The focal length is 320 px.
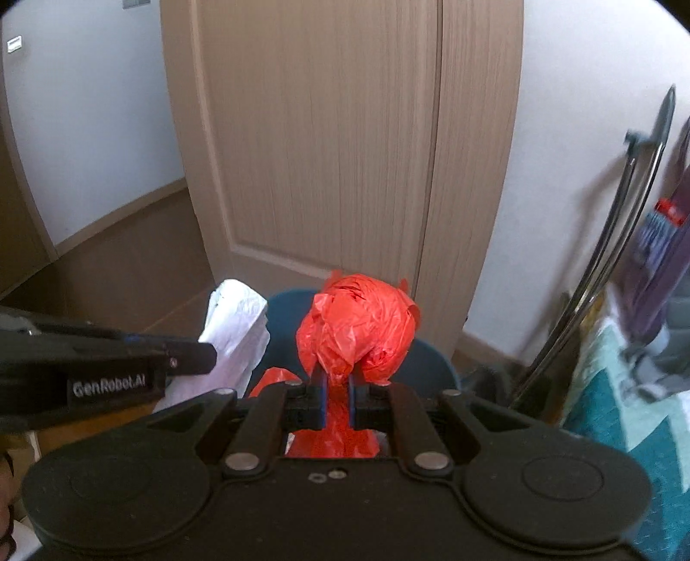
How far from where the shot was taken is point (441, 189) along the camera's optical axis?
517mm

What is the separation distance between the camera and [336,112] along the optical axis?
20.46 inches

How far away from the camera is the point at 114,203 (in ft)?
5.277

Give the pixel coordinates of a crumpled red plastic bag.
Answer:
[358,331]

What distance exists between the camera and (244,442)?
0.207 feet

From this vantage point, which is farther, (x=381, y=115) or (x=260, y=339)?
(x=381, y=115)

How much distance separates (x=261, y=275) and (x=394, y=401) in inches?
32.98

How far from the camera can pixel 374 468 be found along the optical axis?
5.5 centimetres

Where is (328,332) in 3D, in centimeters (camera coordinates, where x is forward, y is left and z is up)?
(13.6, 0.3, -1.7)

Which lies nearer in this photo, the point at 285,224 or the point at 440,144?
the point at 440,144

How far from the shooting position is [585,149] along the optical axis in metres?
0.390

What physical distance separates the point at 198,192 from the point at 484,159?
73.0 centimetres

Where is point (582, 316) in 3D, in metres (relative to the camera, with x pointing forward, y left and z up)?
(0.445, -0.434, -0.042)

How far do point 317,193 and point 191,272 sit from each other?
795mm

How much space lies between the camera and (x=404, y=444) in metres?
0.063

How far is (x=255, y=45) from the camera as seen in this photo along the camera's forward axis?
48.8 centimetres

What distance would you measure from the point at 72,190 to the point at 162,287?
1.041 m

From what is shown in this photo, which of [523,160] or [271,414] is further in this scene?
[523,160]

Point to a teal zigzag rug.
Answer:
[638,414]
